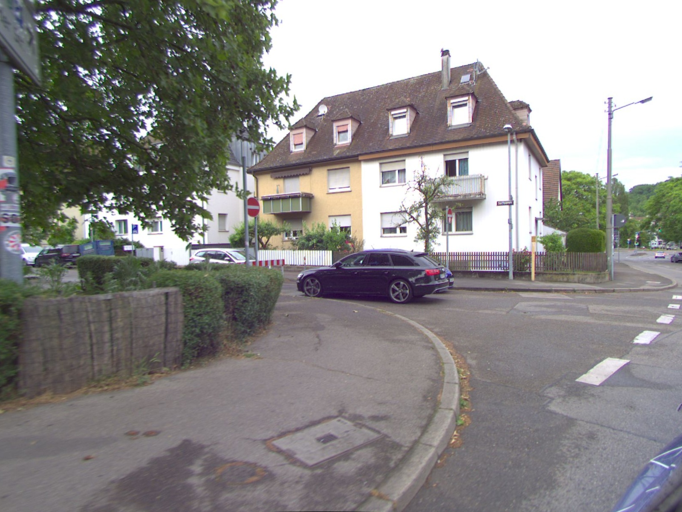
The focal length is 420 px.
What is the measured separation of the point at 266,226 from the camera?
25.1 meters

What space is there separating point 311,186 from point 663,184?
74.6m

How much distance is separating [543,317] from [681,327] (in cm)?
242

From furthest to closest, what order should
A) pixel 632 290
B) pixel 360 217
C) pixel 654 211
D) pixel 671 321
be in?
pixel 654 211
pixel 360 217
pixel 632 290
pixel 671 321

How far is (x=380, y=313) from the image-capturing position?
357 inches

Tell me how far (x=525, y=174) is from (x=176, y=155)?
63.7 feet

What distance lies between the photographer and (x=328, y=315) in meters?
8.60

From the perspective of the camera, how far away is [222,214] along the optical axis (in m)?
34.1

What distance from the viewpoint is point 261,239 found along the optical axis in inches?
1176

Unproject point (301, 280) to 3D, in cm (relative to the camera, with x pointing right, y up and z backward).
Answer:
(-127, -76, -1343)

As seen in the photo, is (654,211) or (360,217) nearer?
(360,217)

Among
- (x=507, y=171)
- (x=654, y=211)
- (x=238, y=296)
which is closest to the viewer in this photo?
(x=238, y=296)

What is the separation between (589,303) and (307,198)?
18.3 meters

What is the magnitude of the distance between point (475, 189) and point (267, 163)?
14.6 m

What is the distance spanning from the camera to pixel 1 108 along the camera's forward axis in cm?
371

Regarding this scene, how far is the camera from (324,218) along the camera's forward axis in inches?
1069

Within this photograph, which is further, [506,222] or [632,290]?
[506,222]

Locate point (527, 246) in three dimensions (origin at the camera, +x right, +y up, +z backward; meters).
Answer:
(9.26, 0.45, -21.43)

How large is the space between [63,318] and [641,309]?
12.5 m

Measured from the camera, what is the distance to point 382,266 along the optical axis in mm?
12243

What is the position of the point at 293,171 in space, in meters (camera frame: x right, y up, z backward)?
(-3.14, 5.38, -28.00)

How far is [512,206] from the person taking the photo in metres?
21.6
